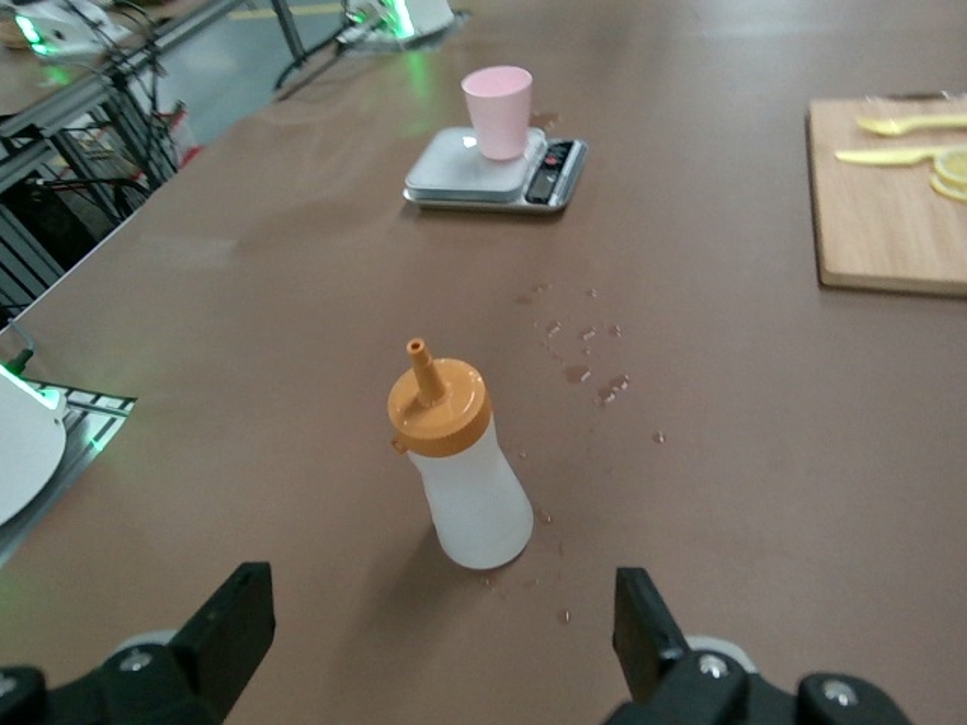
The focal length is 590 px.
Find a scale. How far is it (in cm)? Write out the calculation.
Pixel: (451, 177)
Opposite edges: (414, 165), (578, 173)
Size in pixels = √((578 - 414)² + (173 - 165)²) = 164 px
True size ≈ 20.1 cm
Distance = focal length · true size / size in pixels = 590 · 20.1 / 164 = 72.3 cm
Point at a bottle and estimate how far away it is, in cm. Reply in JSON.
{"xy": [441, 414], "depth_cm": 29.0}
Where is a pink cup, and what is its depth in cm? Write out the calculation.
Pixel: (499, 91)
Opposite edges: (496, 67), (496, 159)
Size in pixels = 159 - 67 = 92 px
True size ≈ 10.0 cm
Distance = focal length · true size / size in pixels = 590 · 10.0 / 92 = 64.1 cm
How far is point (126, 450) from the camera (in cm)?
53.2
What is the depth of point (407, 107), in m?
0.923
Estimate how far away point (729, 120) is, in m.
0.750
